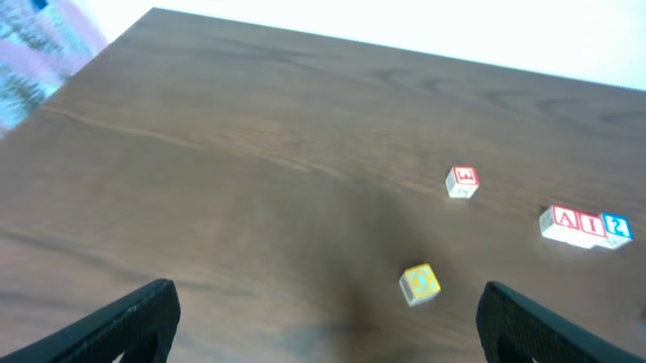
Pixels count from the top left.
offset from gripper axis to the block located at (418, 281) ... Right 9.9 centimeters / down 17.4 centimeters
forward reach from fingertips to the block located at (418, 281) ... 19.3 centimeters
